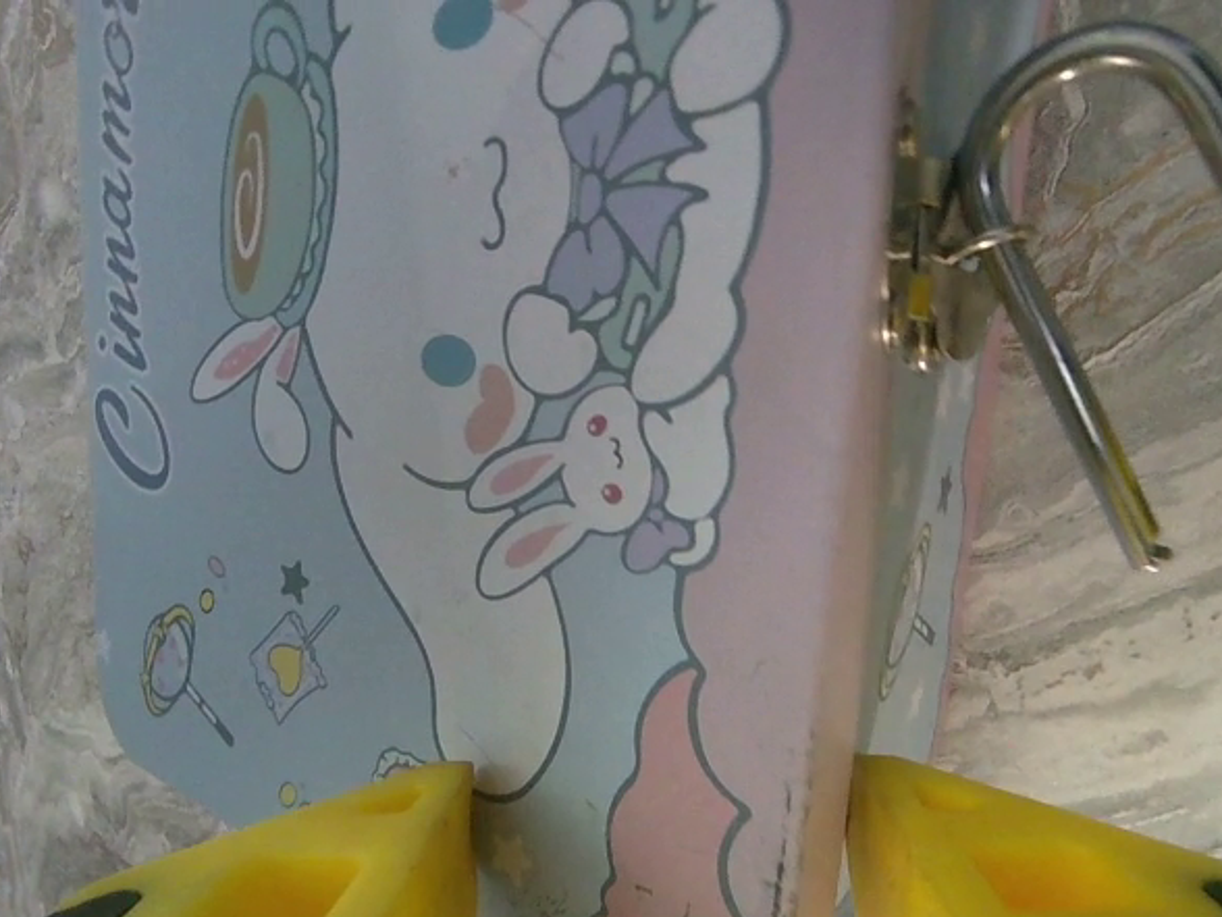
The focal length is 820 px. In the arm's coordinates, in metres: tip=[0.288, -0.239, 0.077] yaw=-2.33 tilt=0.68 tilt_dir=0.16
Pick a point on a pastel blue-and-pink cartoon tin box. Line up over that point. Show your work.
Pastel blue-and-pink cartoon tin box: pixel (499, 416)
Going straight down, the gripper lands at: (663, 807)
Offset right in the picture ≈ -0.010 m
Offset up in the picture ≈ 0.044 m
Picture right, in the arm's axes = (cos(yaw), sin(yaw)) = (cos(-2.33), sin(-2.33)) = (-0.688, -0.725)
Picture up, in the arm's axes = (-sin(yaw), cos(yaw)) = (0.725, -0.688)
Move = offset right * picture right + offset up * picture up = -0.010 * (-0.688, -0.725) + 0.044 * (0.725, -0.688) = (0.039, -0.023) m
Target = tip + move = (0.288, -0.239) + (0.039, -0.023) = (0.327, -0.262) m
Length of the move = sqrt(0.039^2 + (-0.023)^2) = 0.045 m
Already lined up (within 0.02 m)? 0.045 >= 0.02, so no
